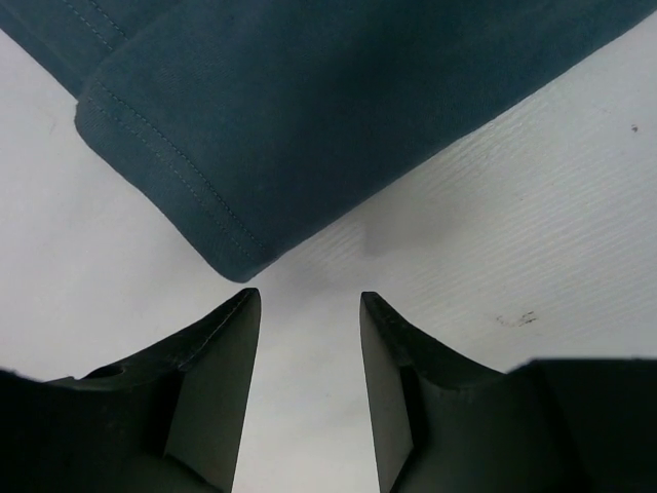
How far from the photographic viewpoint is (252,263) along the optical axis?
0.15 meters

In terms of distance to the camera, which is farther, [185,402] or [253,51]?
[253,51]

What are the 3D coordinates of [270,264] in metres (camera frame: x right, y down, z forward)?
(-0.021, 0.005, 0.158)

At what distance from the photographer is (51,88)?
13.8 cm

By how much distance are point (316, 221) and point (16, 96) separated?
0.12m

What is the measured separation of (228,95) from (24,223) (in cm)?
11.8

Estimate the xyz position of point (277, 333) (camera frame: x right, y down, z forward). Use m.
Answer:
(-0.023, 0.039, 0.196)

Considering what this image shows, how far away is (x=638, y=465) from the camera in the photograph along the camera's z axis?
29 millimetres

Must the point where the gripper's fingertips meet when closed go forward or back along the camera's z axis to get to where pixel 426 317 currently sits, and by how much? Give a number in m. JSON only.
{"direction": "forward", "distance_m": 0.032}

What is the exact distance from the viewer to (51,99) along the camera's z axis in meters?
0.14

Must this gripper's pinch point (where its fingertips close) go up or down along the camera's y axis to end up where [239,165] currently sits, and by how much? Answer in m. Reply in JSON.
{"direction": "up", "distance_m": 0.046}

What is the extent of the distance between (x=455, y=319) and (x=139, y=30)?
163 mm

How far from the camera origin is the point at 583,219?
5.77 inches

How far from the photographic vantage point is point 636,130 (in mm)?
127

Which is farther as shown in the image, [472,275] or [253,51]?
[472,275]

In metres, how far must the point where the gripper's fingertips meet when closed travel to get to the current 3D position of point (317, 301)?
0.03

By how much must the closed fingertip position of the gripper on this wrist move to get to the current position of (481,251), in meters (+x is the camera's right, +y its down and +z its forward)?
(0.068, -0.018, 0.009)

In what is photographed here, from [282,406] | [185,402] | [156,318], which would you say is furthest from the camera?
[282,406]

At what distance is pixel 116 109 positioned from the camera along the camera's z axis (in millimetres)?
125

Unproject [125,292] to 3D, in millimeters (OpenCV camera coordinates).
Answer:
(-95, 19, 190)

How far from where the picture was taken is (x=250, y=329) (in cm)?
13.7

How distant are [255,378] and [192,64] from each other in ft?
0.52

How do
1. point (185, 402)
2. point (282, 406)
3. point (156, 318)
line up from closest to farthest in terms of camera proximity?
point (185, 402) → point (156, 318) → point (282, 406)

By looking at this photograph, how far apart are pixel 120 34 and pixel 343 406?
0.652 ft

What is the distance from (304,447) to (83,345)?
144 millimetres

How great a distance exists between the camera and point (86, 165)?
6.03 inches

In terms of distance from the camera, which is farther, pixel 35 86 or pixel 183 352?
pixel 35 86
